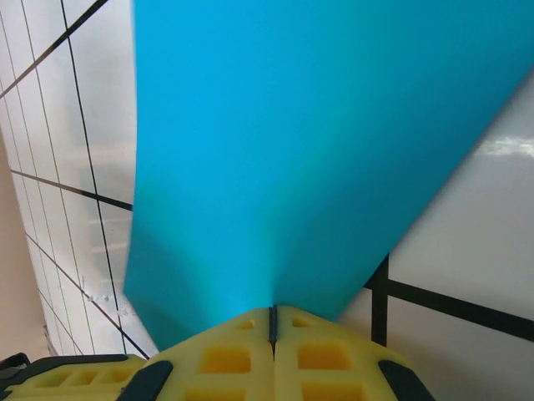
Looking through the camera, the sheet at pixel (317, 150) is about 7.7cm away.
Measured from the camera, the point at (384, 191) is 6.8cm away.
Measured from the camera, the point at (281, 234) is 9.2cm away.
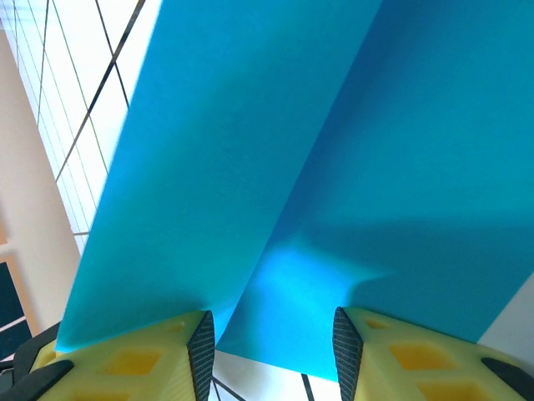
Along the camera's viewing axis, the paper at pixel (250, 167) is 7.5cm out.
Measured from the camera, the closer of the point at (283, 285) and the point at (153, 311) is the point at (153, 311).
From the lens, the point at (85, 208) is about 41.4cm away.
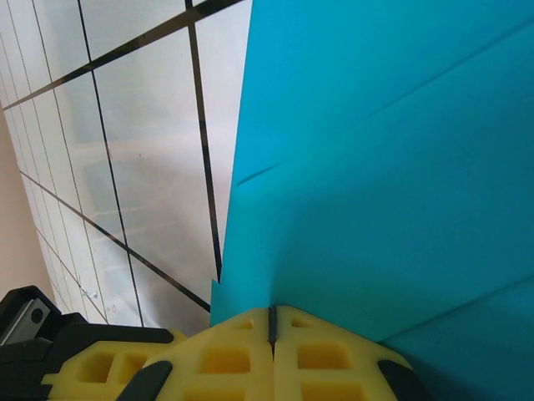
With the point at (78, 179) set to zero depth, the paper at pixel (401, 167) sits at -18.8cm.
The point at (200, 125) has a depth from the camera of 10.2cm.
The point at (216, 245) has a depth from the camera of 11.3cm.
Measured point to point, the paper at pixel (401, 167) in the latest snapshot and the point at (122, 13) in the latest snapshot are 12.2cm apart.
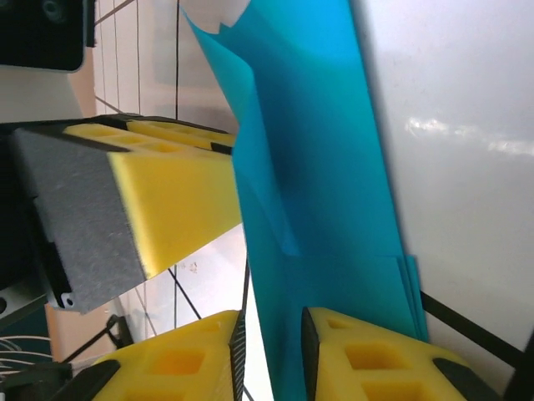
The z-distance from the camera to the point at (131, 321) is 46.7cm.
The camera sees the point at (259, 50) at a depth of 11.5cm.
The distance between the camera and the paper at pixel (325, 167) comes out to 9.5cm.
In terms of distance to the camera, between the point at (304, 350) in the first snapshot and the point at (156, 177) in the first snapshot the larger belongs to the point at (156, 177) in the first snapshot.
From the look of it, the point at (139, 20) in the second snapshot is 14.9cm from the camera.
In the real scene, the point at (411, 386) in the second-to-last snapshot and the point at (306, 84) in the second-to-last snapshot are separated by 5.9cm, point to point.
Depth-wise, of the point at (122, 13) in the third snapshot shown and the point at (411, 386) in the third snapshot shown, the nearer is the point at (411, 386) in the third snapshot shown.
